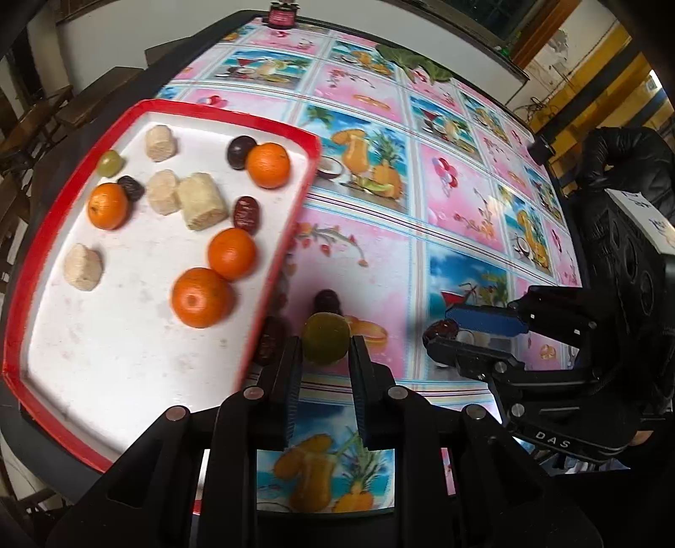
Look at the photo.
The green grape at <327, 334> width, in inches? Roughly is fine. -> approx. 1in
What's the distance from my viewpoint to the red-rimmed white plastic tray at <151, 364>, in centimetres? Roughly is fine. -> approx. 14cm
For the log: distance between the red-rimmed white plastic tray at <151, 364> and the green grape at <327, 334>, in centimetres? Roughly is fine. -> approx. 12cm
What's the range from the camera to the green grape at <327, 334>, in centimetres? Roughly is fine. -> approx. 12cm
